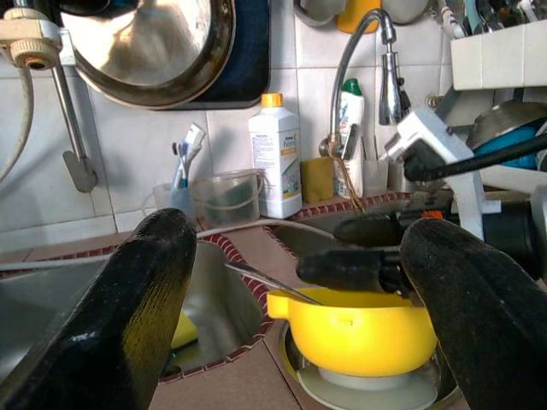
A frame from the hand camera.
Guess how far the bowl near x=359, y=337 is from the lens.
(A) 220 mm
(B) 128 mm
(A)

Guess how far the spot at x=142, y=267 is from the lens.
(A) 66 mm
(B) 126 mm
(A)

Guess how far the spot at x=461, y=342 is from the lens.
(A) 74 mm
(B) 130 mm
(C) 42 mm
(A)

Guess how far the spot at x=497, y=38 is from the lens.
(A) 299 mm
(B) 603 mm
(B)

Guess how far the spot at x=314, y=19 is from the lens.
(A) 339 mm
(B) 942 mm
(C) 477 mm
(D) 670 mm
(D)

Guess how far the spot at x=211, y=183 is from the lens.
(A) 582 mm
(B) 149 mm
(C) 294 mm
(A)

